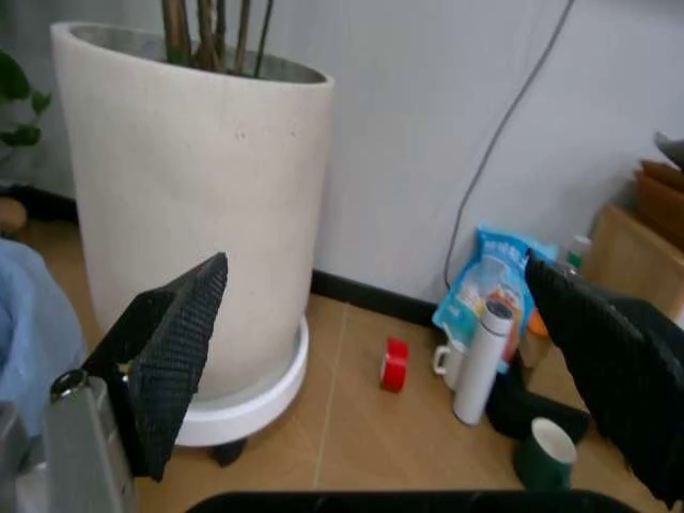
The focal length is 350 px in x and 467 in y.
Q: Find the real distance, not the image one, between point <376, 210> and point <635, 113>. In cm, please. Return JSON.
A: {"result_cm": 64.1}
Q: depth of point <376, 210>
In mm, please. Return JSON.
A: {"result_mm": 984}
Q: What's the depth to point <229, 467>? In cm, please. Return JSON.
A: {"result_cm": 63.9}
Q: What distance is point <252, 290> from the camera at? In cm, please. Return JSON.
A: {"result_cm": 52.1}
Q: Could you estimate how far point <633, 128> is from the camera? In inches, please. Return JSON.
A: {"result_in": 32.6}
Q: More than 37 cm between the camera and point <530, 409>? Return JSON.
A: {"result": true}
